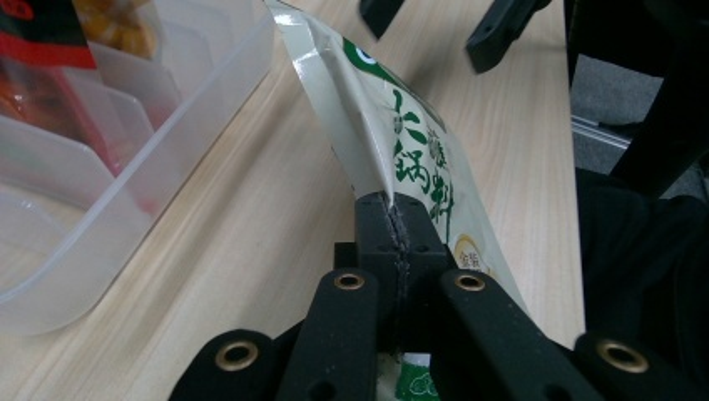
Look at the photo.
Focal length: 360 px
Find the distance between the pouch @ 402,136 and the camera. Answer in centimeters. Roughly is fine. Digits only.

13

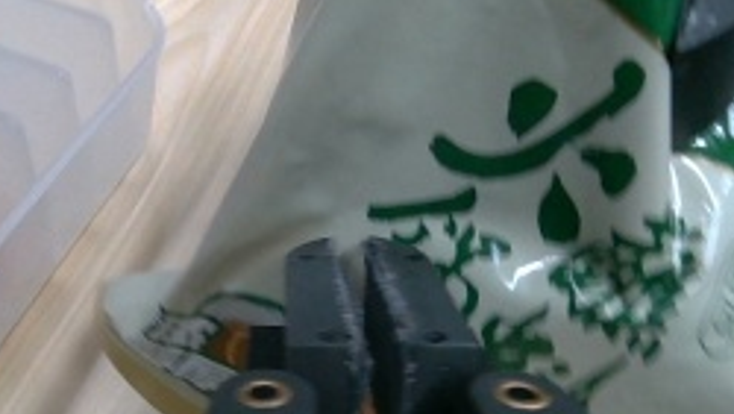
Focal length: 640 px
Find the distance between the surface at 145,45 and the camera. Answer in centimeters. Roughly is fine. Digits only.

22

